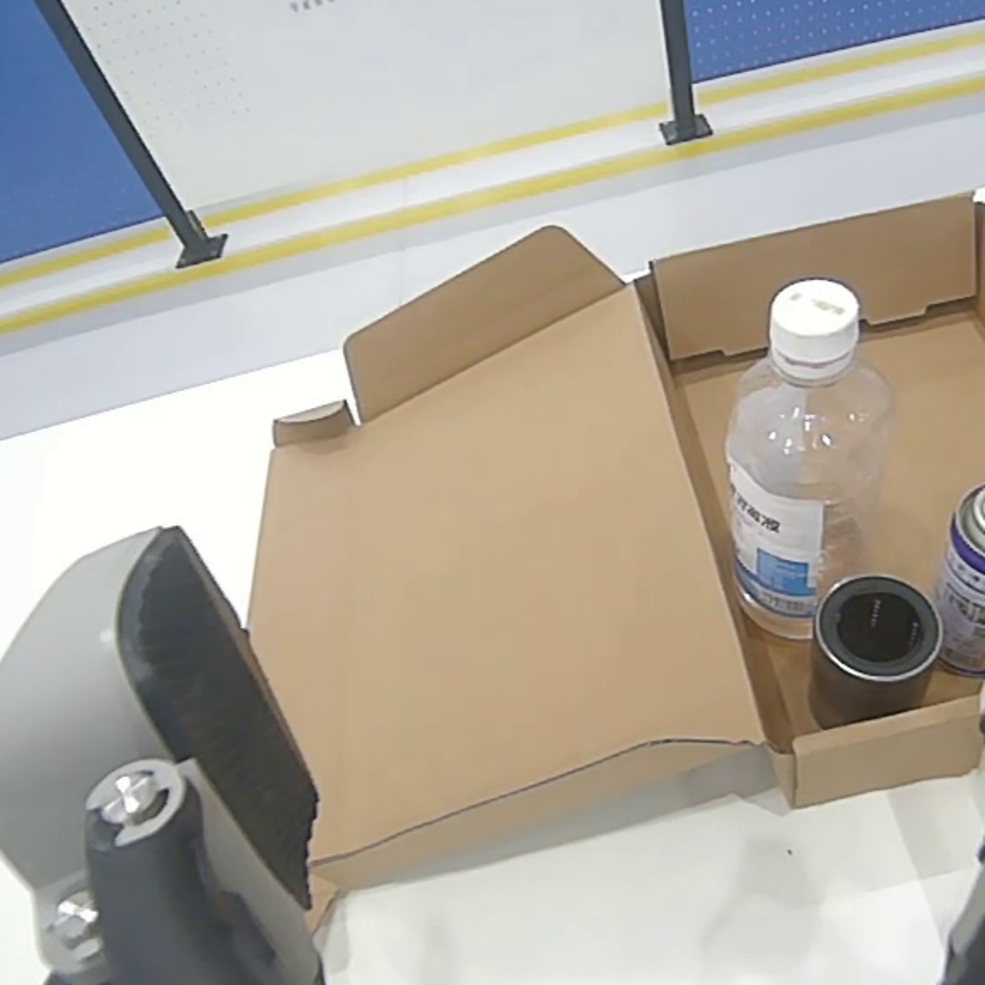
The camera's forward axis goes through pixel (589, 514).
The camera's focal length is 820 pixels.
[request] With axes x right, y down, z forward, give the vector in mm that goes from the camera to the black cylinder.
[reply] 109, 43, 344
